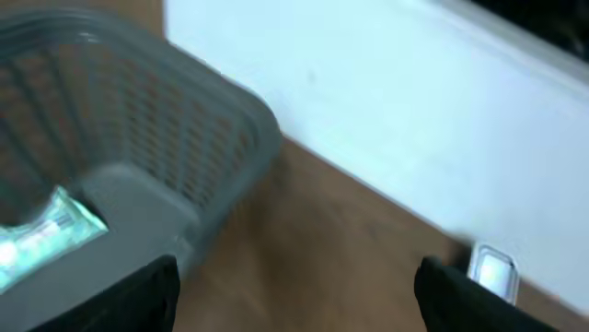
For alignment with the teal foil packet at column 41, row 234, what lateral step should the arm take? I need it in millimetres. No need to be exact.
left by 327

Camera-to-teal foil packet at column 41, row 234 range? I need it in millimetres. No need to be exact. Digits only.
378

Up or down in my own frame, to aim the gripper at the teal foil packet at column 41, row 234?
down

